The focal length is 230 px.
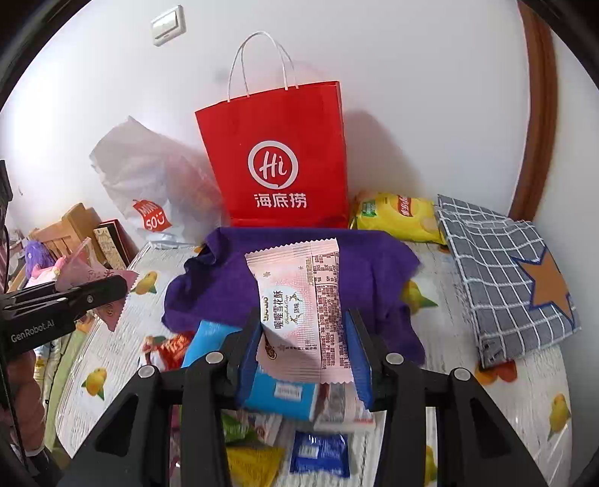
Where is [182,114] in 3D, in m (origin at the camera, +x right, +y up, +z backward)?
(-0.266, 0.297, -0.423)

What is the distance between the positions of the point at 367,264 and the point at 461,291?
0.166 meters

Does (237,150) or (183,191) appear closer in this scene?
(237,150)

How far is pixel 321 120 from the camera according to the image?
0.285 m

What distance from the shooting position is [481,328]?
21.4cm

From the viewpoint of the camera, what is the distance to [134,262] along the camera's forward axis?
476 mm

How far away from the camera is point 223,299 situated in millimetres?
352

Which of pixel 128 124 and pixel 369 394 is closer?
pixel 369 394

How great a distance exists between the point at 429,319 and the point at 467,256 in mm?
117

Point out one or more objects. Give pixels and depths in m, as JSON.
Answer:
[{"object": "flat pink snack packet", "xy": [304, 304], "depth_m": 0.110}, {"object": "blue tissue pack", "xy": [277, 391], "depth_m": 0.186}, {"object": "yellow chip bag", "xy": [398, 217], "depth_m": 0.393}, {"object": "checked grey cloth", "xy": [504, 278], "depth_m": 0.270}]

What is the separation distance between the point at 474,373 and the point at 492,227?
1.039ft

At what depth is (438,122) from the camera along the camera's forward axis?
0.356 metres

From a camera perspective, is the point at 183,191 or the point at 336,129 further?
the point at 183,191

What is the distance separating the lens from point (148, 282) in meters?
0.413

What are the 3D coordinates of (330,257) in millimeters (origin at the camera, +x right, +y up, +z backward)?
(17, -8, -126)

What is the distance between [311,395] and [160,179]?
41.2 centimetres

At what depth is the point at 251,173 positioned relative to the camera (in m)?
0.371

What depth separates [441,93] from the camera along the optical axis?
317 mm
